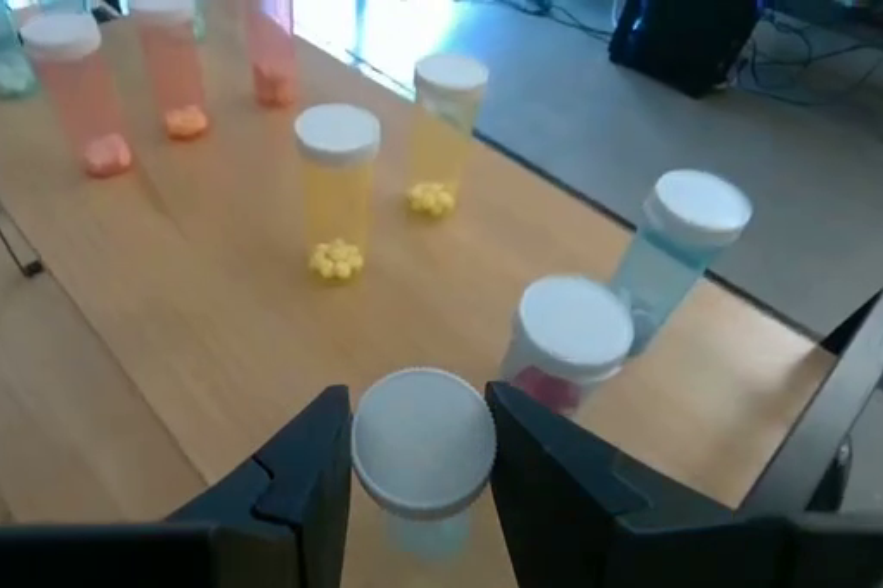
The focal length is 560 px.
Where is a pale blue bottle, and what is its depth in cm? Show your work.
Position in the image: (697, 209)
Edge pixels: (637, 233), (697, 282)
Span in pixels = √((697 - 637)² + (282 - 233)²) = 77 px
Actual span ≈ 2.3 cm
Distance from the camera = focal length × actual span / span in pixels = 560 × 2.3 / 77 = 16.7 cm
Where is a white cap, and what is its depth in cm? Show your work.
Position in the image: (421, 425)
Edge pixels: (424, 369), (424, 518)
Span in pixels = 518 - 369 = 149 px
Actual span ≈ 2.6 cm
Distance from the camera = focal length × actual span / span in pixels = 560 × 2.6 / 149 = 9.8 cm
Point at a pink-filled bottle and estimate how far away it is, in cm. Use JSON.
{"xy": [61, 35], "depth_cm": 20.2}
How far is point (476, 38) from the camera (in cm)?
262.2
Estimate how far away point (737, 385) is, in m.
0.193
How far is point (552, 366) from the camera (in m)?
0.138
